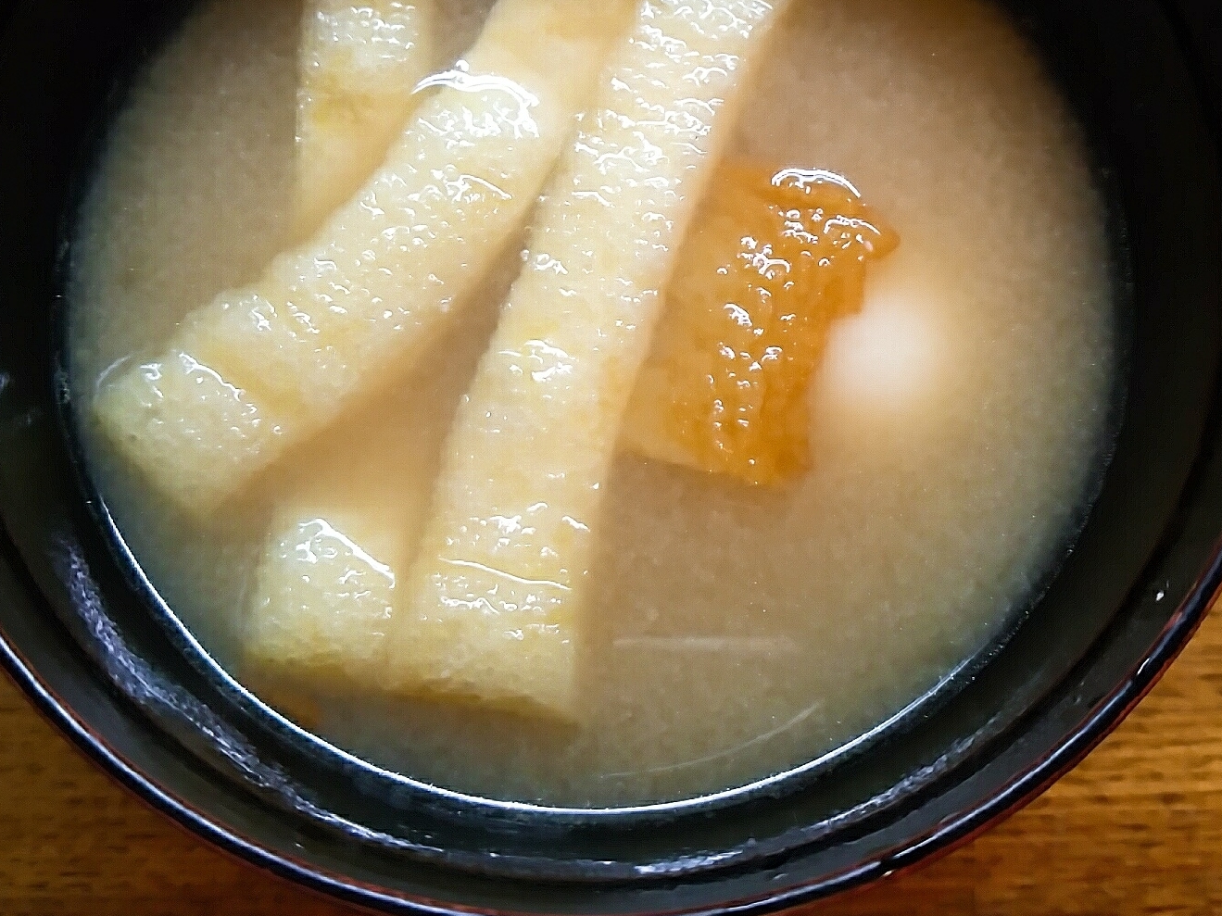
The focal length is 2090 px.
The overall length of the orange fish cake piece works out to 0.028 m.
